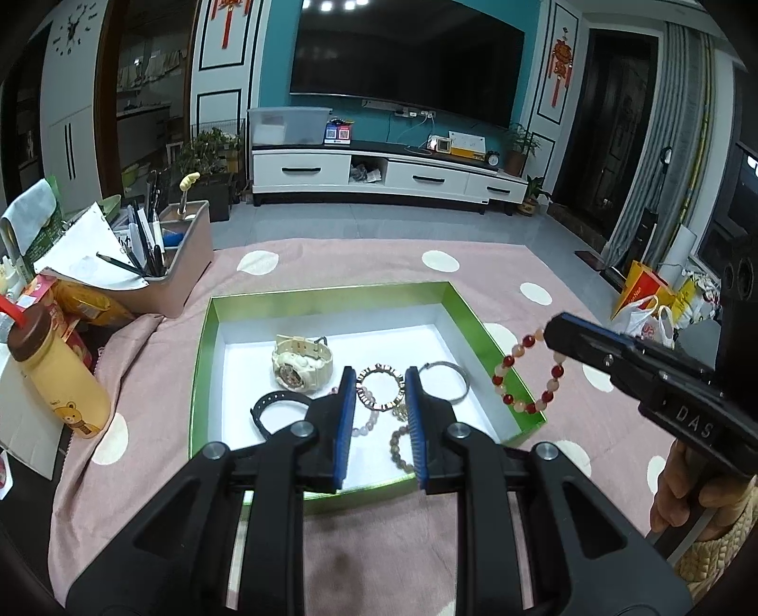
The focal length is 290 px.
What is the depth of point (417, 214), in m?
1.872
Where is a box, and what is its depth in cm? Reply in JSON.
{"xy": [401, 326], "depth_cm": 37.1}
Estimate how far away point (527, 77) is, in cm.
161.7
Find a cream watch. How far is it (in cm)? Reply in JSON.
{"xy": [301, 362], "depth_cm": 26.1}
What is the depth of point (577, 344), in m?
0.120
